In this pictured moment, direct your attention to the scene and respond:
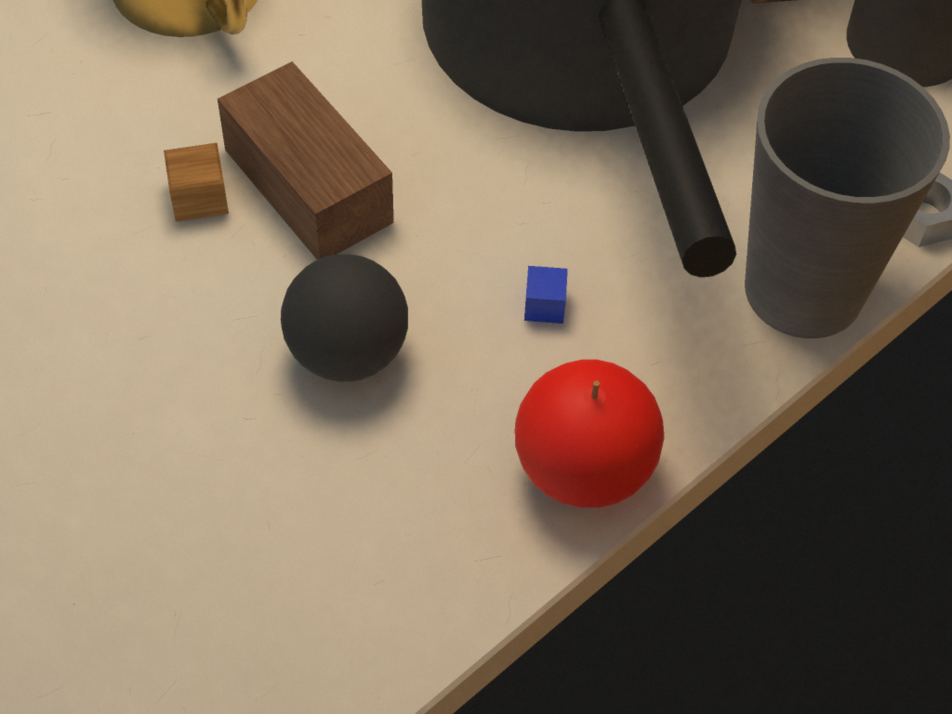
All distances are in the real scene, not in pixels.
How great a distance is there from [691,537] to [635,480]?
3.079 ft

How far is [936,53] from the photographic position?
2.842 feet

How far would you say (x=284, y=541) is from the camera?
0.734 metres

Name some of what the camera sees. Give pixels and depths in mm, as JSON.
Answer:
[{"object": "block", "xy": [307, 161], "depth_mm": 802}, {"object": "cube", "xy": [546, 294], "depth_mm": 786}]

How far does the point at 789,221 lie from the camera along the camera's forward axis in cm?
72.6

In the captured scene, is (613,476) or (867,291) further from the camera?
(867,291)

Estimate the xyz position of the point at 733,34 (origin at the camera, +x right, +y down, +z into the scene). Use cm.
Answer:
(13.4, -16.8, 89.9)

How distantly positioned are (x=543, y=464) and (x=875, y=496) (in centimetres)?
102.1

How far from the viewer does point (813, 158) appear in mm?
782

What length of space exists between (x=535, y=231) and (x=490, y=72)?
8.5 centimetres

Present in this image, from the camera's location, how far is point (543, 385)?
28.37 inches

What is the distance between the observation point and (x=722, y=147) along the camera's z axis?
0.861 metres

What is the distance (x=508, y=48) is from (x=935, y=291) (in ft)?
0.778

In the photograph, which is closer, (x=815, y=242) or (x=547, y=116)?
(x=815, y=242)

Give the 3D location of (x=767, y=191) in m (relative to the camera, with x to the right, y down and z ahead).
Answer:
(0.123, -0.070, 0.726)

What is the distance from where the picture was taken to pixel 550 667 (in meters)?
1.558

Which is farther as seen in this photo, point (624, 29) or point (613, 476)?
point (624, 29)

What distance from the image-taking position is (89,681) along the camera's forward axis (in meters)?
0.697
